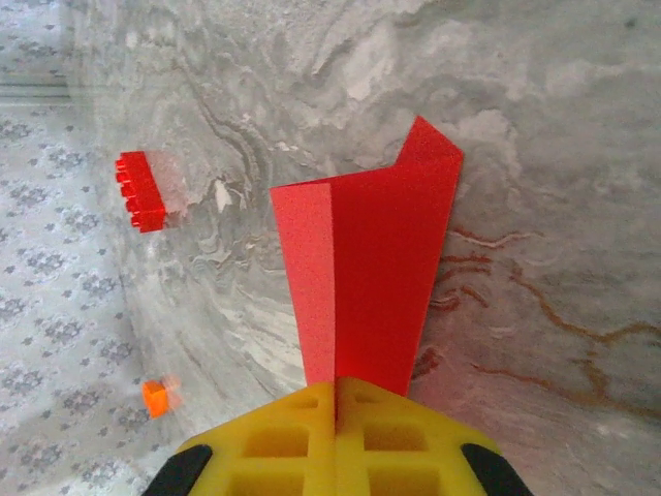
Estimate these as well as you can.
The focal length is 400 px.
Operator: how far away is the spot at (211, 454) from the camera in this shot
I need it in cm.
Robot: 6.2
Operator: Quick check: how far is the red paper seen at (383, 269) from the spot at (421, 402), in cm?
Robot: 5.5
Operator: how far the spot at (226, 244) from the spot at (328, 447)
I need it in cm.
Robot: 18.6
Operator: how far the spot at (528, 341) from the spot at (211, 454)
I need it in cm.
Robot: 7.3
Operator: what depth is the red paper seen at (383, 269) at
I need it in cm.
Robot: 10.0
Operator: Which one is more distant from the lens: the spot at (226, 244) or the spot at (632, 96)?
Robot: spot at (226, 244)
Operator: I want to know how far the spot at (421, 402) is from the camera. I need it in cm.
Robot: 12.8
Operator: Is the spot at (17, 417) more remote from the camera than the spot at (328, 447)?
Robot: Yep
